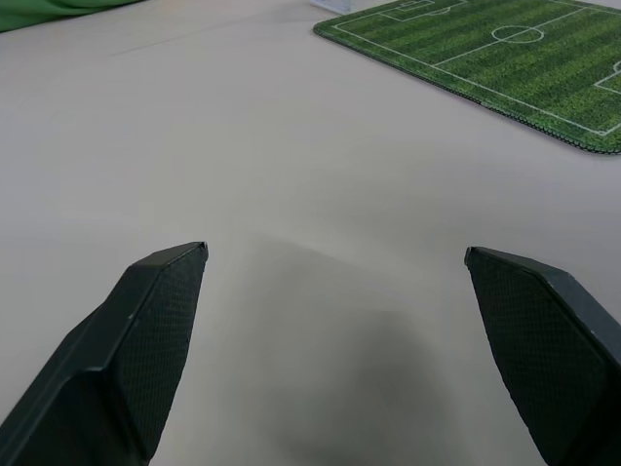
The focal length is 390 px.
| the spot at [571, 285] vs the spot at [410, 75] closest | spot at [571, 285] |
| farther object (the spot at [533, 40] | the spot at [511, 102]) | spot at [533, 40] |
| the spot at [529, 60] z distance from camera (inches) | 9.5 |
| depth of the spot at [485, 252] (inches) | 3.6 |
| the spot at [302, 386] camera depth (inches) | 4.1 |
